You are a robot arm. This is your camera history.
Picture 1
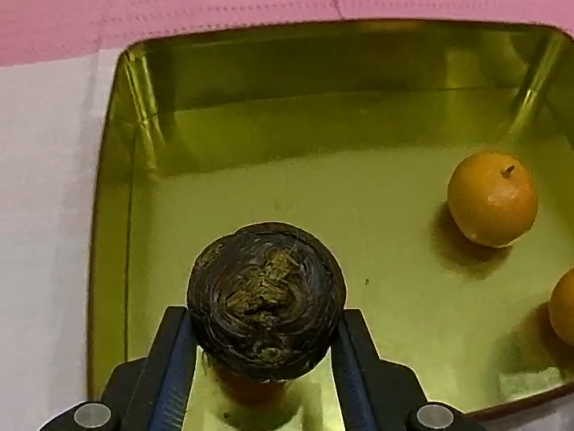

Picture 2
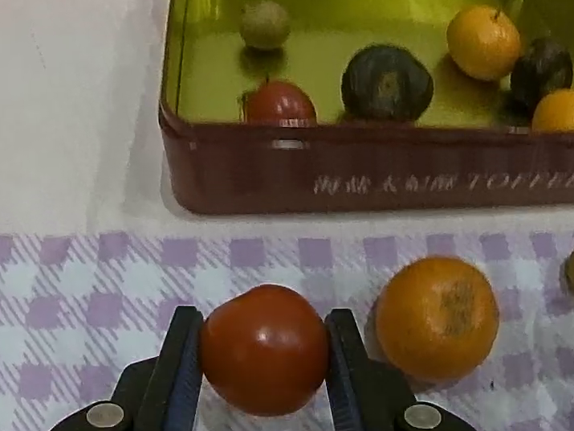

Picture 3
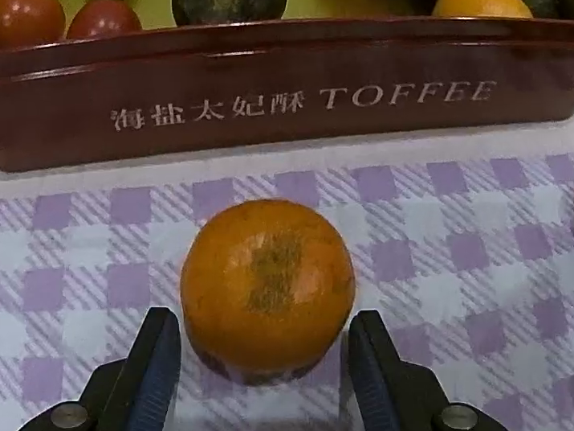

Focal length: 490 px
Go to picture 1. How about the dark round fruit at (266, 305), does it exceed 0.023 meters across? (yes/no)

Yes

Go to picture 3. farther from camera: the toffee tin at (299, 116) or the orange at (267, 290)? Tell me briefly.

the toffee tin

